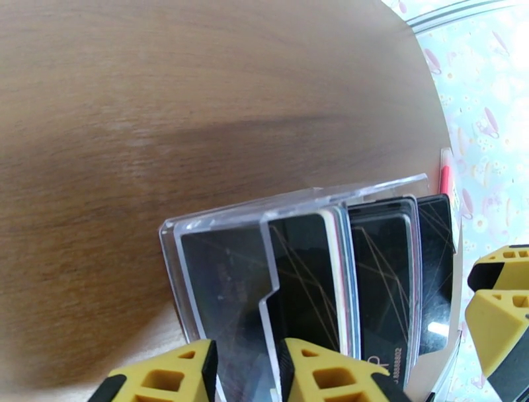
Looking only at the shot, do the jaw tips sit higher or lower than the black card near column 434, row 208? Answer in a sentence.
The jaw tips are lower in the shot.

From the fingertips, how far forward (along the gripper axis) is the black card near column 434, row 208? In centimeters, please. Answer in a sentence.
Looking down the gripper's axis, the fingertips are behind the black card near column 434, row 208 by 3.9 cm.

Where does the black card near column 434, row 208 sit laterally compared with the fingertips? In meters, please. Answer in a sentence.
To line the gripper up with the black card near column 434, row 208, it needs to move 0.083 m right.

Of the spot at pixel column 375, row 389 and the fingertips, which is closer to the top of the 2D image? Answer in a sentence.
The fingertips are nearer the top of the 2D image than the spot at pixel column 375, row 389.

